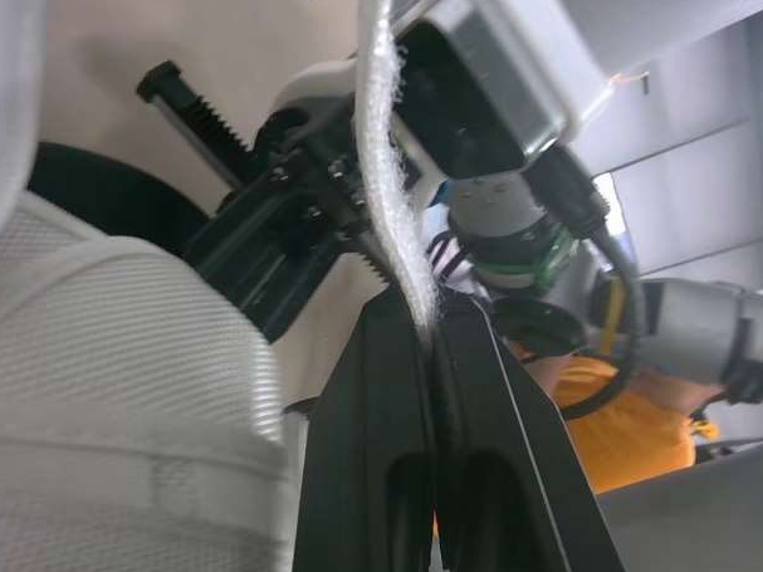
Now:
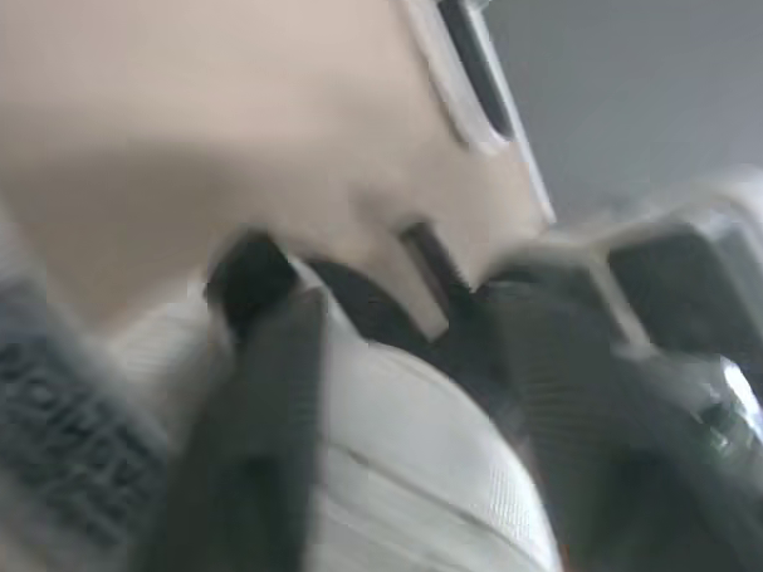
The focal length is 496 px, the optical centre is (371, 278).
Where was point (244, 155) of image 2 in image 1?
out of view
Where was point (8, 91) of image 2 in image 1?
out of view
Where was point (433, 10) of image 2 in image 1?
out of view
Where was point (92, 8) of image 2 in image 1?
out of view
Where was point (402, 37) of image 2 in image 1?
out of view
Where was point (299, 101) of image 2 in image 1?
out of view
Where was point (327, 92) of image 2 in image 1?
out of view
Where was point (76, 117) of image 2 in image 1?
out of view
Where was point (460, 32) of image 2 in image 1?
out of view
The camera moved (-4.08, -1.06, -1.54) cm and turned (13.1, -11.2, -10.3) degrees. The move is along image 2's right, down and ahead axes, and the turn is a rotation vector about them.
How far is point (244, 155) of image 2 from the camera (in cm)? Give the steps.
In image 1: out of view, so can't triangulate
Depth by eye ≈ 15.2 cm
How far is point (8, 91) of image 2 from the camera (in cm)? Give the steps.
In image 1: out of view, so can't triangulate
Depth by eye ≈ 9.7 cm
